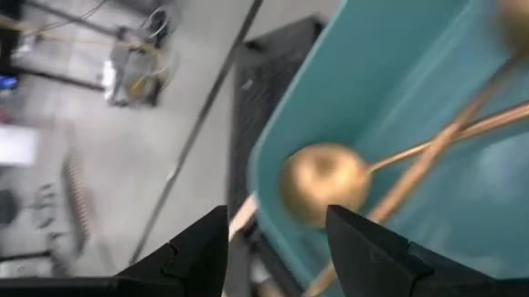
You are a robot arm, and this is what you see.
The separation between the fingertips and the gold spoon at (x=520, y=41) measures six inches.
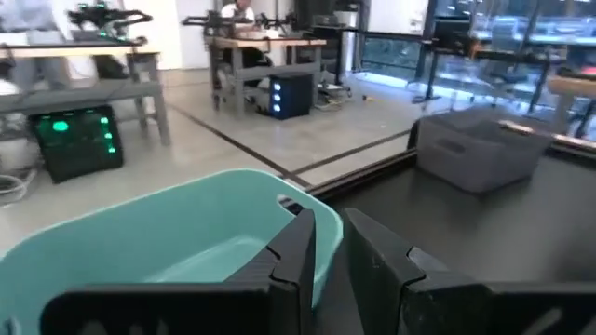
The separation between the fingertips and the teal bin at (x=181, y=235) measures nine inches.
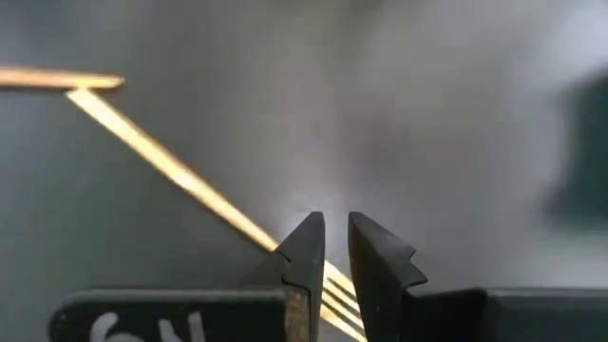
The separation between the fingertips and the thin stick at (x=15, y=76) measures eight inches.
